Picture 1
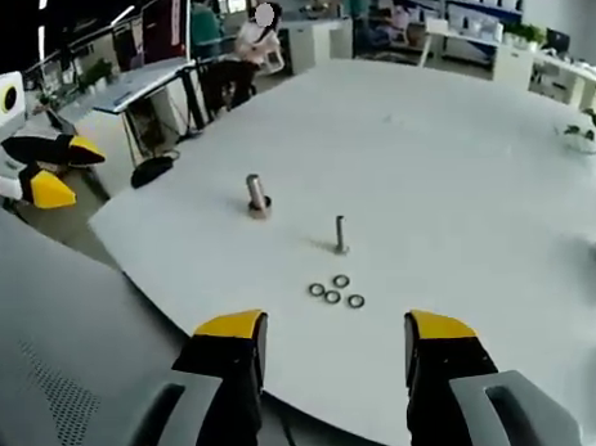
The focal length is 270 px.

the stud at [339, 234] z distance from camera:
31 cm
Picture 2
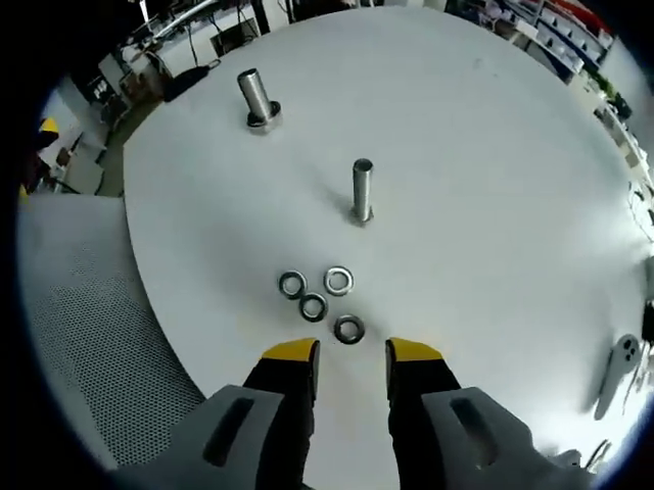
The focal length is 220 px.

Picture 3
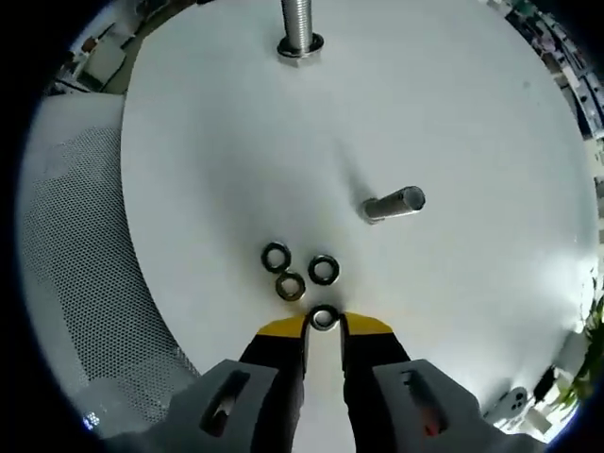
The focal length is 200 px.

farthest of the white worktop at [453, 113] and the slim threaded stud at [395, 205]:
The white worktop
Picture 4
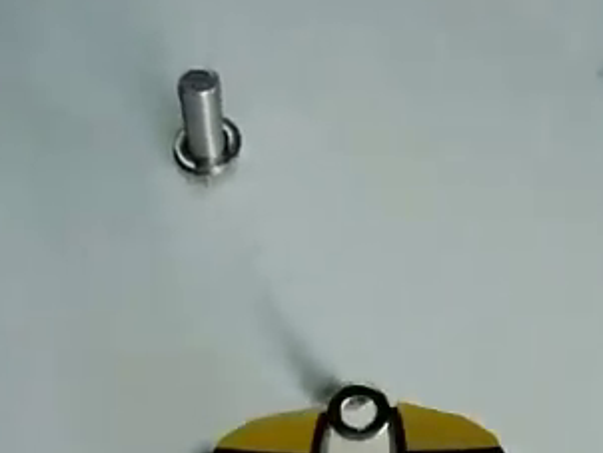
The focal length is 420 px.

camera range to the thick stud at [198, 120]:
19 cm
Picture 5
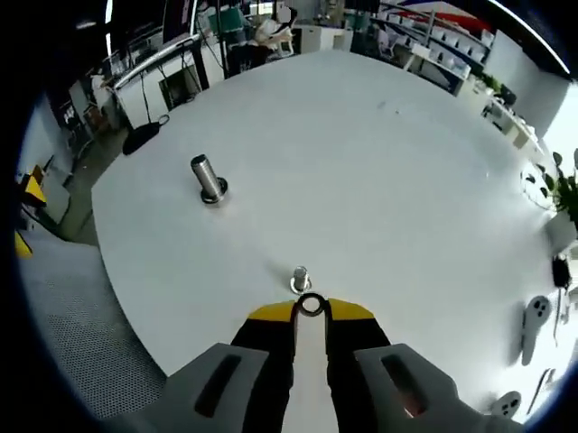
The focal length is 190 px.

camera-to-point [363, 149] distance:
27 cm
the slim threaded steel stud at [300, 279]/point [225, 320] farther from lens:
Point [225, 320]
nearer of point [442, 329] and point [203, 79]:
Point [442, 329]
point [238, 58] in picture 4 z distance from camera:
26 cm
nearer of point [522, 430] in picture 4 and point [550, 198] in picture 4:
Point [522, 430] in picture 4
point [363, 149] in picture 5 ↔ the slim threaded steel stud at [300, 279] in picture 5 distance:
23 cm
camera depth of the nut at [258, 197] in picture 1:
38 cm
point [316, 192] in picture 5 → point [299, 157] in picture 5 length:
7 cm
